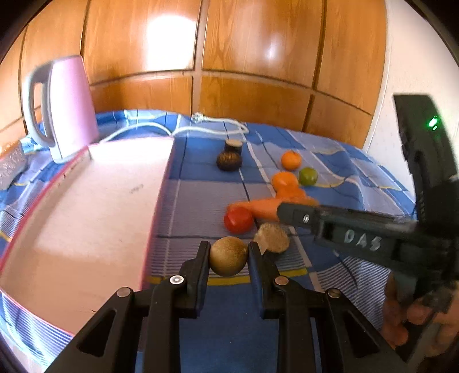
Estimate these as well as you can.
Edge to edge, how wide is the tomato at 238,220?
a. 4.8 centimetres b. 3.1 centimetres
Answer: b
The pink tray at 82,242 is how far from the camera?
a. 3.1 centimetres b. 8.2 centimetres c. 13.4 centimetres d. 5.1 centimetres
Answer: c
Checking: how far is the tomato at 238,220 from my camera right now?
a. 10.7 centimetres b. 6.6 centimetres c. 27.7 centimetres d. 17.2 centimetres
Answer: d
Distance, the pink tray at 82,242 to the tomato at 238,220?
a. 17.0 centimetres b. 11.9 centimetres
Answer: a
